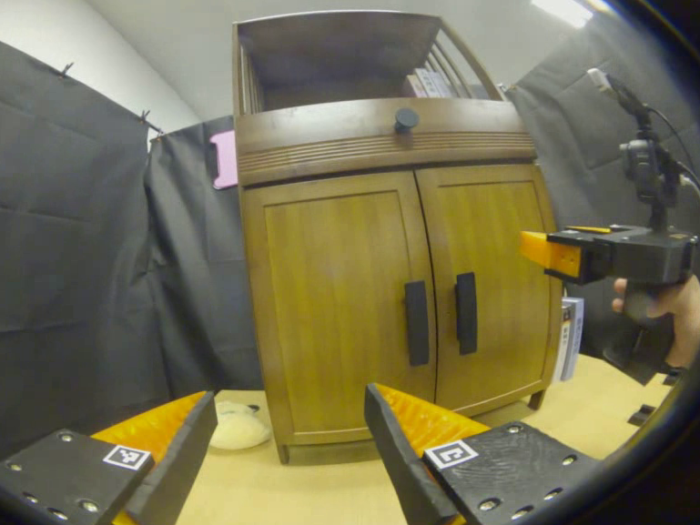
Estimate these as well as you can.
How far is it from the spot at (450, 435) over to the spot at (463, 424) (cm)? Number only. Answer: 0.8
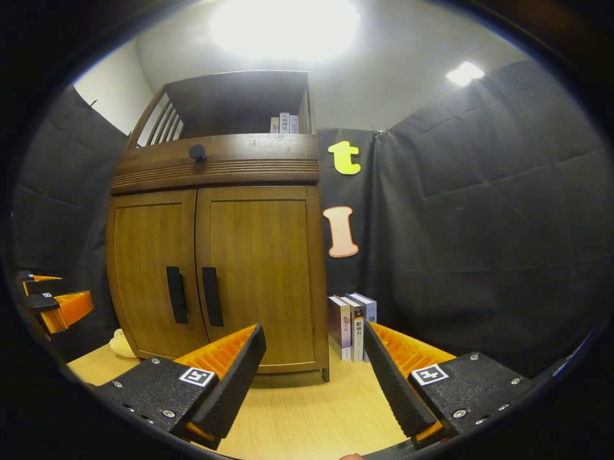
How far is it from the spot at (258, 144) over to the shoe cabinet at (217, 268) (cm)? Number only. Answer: 34.5
